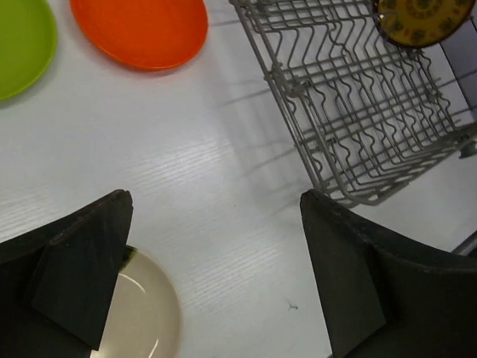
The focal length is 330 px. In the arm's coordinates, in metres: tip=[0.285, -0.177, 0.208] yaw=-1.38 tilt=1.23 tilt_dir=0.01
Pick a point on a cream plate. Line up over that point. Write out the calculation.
Cream plate: at (144, 324)
Where the gripper would land: (133, 230)
Gap right in the image ≈ 0.016 m
Gap up in the image ≈ -0.085 m
Image right, in the arm's axes = (cos(yaw), sin(yaw)) = (cos(-1.38), sin(-1.38)) = (0.190, -0.982)
Image up, in the arm's axes = (-sin(yaw), cos(yaw)) = (0.982, 0.190)
Move = gap right × image right + gap up × image up = 0.016 × (0.190, -0.982) + (-0.085) × (0.982, 0.190) = (-0.080, -0.032) m
Goal = tip + move = (0.285, -0.177) + (-0.080, -0.032) = (0.205, -0.209) m
Length of the move = √((-0.080)² + (-0.032)²) = 0.086 m
Lined up before moving (within 0.02 m)? 0.086 ≥ 0.02, so no
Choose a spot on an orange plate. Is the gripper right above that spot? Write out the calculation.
Orange plate: at (136, 6)
Where the gripper would land: (133, 230)
Gap right in the image ≈ -0.018 m
Gap up in the image ≈ 0.247 m
Image right, in the arm's axes = (cos(yaw), sin(yaw)) = (cos(-1.38), sin(-1.38)) = (0.190, -0.982)
Image up, in the arm's axes = (-sin(yaw), cos(yaw)) = (0.982, 0.190)
Move = gap right × image right + gap up × image up = -0.018 × (0.190, -0.982) + 0.247 × (0.982, 0.190) = (0.239, 0.065) m
Goal = tip + move = (0.285, -0.177) + (0.239, 0.065) = (0.524, -0.112) m
Length of the move = √(0.239² + 0.065²) = 0.248 m
Lined up (within 0.02 m)? 0.248 ≥ 0.02, so no
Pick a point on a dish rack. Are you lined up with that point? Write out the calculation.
Dish rack: at (371, 118)
Where the gripper would land: (133, 230)
Gap right in the image ≈ 0.336 m
Gap up in the image ≈ 0.174 m
Image right, in the arm's axes = (cos(yaw), sin(yaw)) = (cos(-1.38), sin(-1.38)) = (0.190, -0.982)
Image up, in the arm's axes = (-sin(yaw), cos(yaw)) = (0.982, 0.190)
Move = gap right × image right + gap up × image up = 0.336 × (0.190, -0.982) + 0.174 × (0.982, 0.190) = (0.235, -0.297) m
Goal = tip + move = (0.285, -0.177) + (0.235, -0.297) = (0.520, -0.474) m
Length of the move = √(0.235² + (-0.297)²) = 0.379 m
Lined up (within 0.02 m)? 0.379 ≥ 0.02, so no
